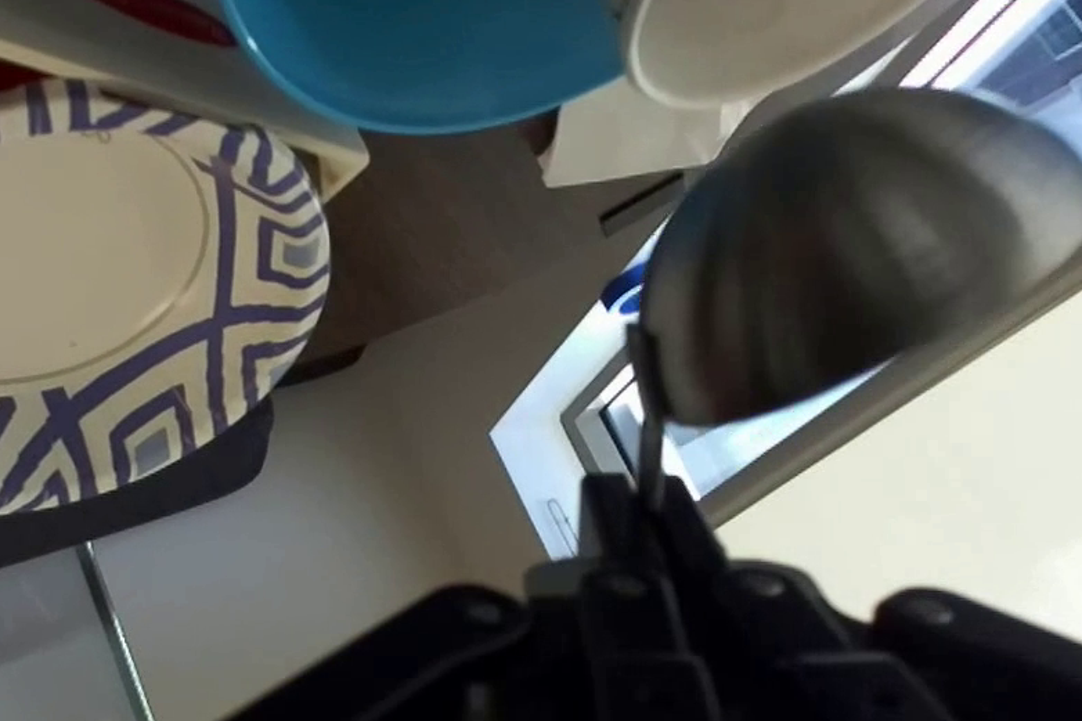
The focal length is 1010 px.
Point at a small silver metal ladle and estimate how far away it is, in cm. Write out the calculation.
Location: (870, 256)
Edges: (790, 111), (905, 352)
Size in the image = √((905 − 790)² + (352 − 111)²) = 267 px
Actual size ≈ 3.5 cm
Depth = focal length × actual size / size in the image = 1010 × 3.5 / 267 = 13.2 cm
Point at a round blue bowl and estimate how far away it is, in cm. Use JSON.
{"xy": [425, 22], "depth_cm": 27.9}
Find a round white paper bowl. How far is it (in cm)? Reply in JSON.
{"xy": [246, 338], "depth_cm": 30.2}
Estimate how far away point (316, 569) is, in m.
1.675
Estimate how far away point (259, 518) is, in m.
1.673
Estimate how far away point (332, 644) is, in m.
1.647
